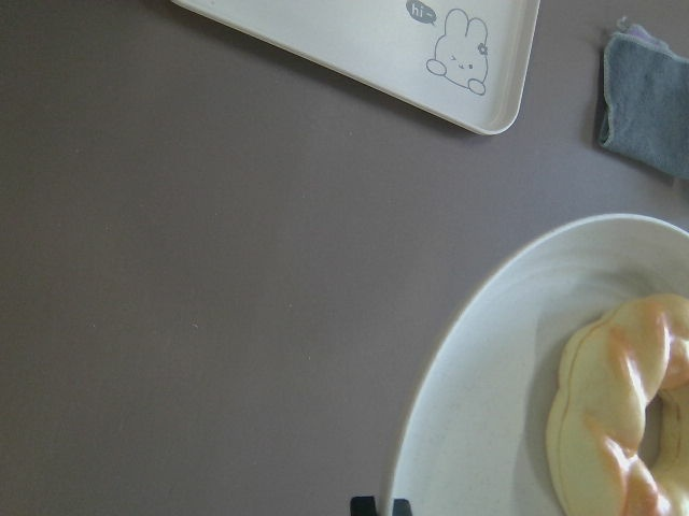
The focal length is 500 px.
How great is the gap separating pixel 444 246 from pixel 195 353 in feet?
0.684

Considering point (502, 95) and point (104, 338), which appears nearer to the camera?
point (104, 338)

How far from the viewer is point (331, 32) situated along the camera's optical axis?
0.367 metres

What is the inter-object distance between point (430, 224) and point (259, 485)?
23.1 cm

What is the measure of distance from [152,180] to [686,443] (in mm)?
314

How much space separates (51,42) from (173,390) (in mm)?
225

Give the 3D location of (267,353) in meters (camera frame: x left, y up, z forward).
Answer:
(0.054, -0.064, 0.348)

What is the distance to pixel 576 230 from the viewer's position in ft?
0.598

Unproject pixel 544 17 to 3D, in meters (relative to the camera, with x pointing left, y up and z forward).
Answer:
(-0.180, 0.221, 0.452)

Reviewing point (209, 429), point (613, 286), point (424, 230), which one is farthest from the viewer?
point (424, 230)

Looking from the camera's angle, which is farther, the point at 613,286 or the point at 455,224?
the point at 455,224

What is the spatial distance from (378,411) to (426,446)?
22.1 cm

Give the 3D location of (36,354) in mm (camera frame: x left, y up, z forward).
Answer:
(181, -55, 292)

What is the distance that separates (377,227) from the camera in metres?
0.383

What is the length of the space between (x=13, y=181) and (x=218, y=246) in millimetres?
122

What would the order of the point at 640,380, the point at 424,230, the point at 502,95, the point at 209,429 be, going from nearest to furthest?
the point at 640,380 → the point at 209,429 → the point at 424,230 → the point at 502,95

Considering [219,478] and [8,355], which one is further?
[219,478]

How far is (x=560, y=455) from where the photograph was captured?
7.20 inches

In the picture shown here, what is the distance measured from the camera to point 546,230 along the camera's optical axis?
1.485ft

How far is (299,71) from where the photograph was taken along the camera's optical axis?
0.359m

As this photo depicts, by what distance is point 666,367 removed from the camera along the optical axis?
0.609 feet

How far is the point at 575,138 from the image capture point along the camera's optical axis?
0.467 metres

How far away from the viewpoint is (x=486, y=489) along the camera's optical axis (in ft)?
0.584
